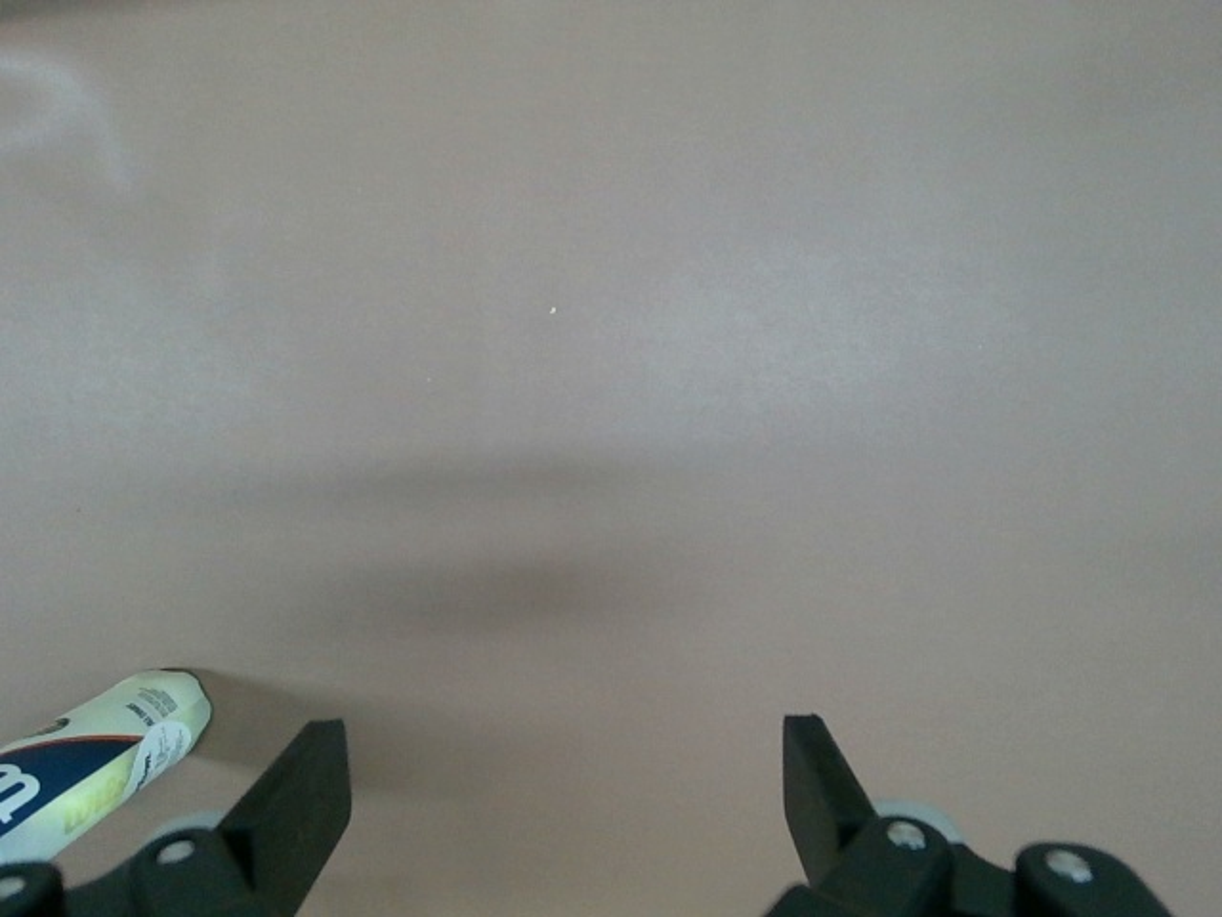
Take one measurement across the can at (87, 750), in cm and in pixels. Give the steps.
Actual size: about 6.9 cm
Endpoints: (66, 713), (118, 804)
Size in pixels = sqrt((118 - 66)^2 + (804 - 713)^2) = 105 px
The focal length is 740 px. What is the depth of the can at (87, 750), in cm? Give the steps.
Depth = focal length * actual size / size in pixels = 740 * 6.9 / 105 = 48.6 cm
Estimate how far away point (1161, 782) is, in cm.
55.4
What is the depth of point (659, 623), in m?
0.564
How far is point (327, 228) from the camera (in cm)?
55.3
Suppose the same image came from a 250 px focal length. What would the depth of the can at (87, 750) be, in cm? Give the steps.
Depth = focal length * actual size / size in pixels = 250 * 6.9 / 105 = 16.4 cm
